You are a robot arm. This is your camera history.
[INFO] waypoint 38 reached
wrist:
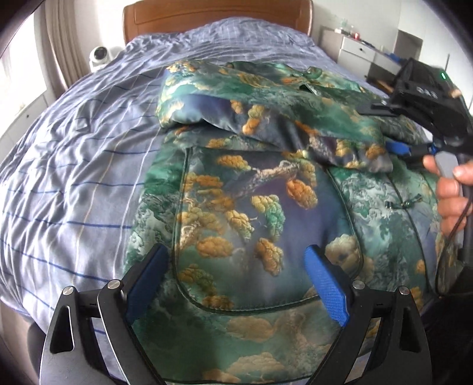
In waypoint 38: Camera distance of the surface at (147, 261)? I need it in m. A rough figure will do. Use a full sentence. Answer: The surface at (147, 261) appears at a camera distance of 0.08 m.
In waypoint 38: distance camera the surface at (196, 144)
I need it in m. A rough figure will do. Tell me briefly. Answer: The camera depth at the surface at (196, 144) is 0.18 m.
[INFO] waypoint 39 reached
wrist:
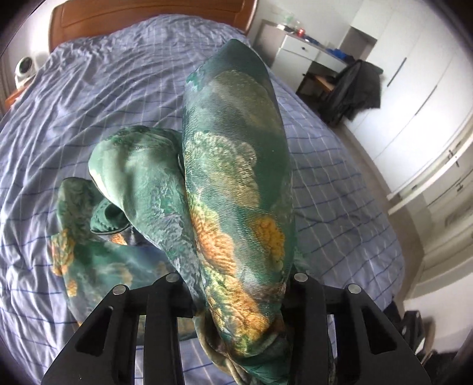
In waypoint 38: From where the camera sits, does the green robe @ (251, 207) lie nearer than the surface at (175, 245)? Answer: No.
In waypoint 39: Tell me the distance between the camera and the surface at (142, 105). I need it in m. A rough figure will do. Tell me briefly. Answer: The surface at (142, 105) is at a depth of 0.41 m.
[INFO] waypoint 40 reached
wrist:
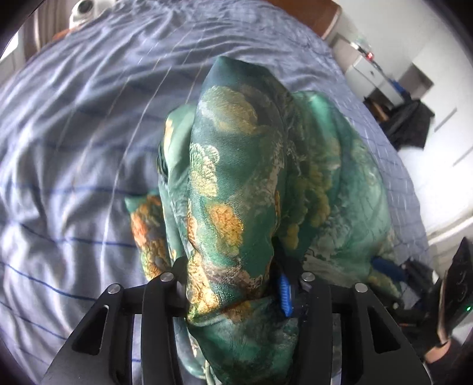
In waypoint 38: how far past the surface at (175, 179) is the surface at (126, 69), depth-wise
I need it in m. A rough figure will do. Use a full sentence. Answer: Subtracting the depth of the surface at (175, 179) from that of the surface at (126, 69) gives 0.36 m.
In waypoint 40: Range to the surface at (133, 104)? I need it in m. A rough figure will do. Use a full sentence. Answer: The distance from the camera to the surface at (133, 104) is 0.18 m.
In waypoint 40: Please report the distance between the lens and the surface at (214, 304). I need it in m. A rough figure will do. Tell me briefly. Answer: The depth of the surface at (214, 304) is 0.07 m.
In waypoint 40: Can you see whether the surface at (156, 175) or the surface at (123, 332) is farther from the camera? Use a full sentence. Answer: Given the surface at (156, 175) and the surface at (123, 332), the farther one from the lens is the surface at (156, 175).
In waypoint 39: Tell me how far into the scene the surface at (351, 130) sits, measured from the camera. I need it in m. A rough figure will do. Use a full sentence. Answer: The range from the camera to the surface at (351, 130) is 1.78 m.
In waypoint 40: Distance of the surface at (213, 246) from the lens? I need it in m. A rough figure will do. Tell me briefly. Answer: The surface at (213, 246) is at a depth of 0.07 m.
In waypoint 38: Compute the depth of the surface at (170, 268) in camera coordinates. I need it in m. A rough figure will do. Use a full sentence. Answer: Measured from the camera, the surface at (170, 268) is 0.10 m away.
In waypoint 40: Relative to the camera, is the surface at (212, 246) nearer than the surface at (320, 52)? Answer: Yes.
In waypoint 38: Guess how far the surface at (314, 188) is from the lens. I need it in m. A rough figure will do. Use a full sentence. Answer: In camera coordinates, the surface at (314, 188) has a depth of 0.14 m.
